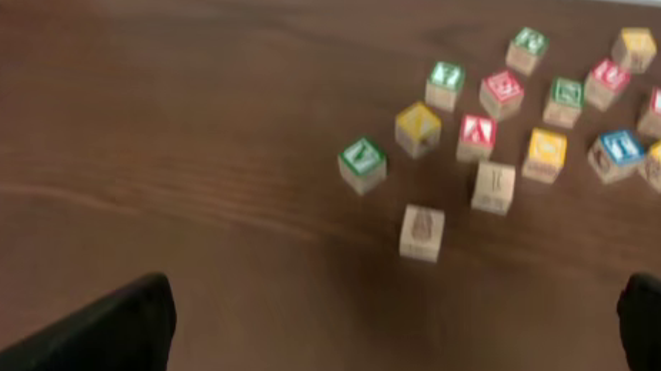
Q1. how far ahead along the gripper direction is the pale pineapple block seen at (543, 164)
Measure in centimeters. Answer in a sentence.
A1. The remaining forward travel before the fingers are even with the pale pineapple block seen at (543, 164) is 27.3cm.

Q2. In the approach direction, what's the distance between the fingertips and the wooden block seen at (616, 154)? Measure in centimeters. Answer in a sentence.
A2. The approach depth from the fingertips to the wooden block seen at (616, 154) is about 27.7cm.

Q3. Please say whether the wooden block seen at (616, 154) lies to the right of the robot's hand.
A3. yes

Q4. left or right to line up w/ the pale pineapple block seen at (543, 164)? Answer in a sentence.
A4. In the photo, the pale pineapple block seen at (543, 164) is found to the right of the gripper.

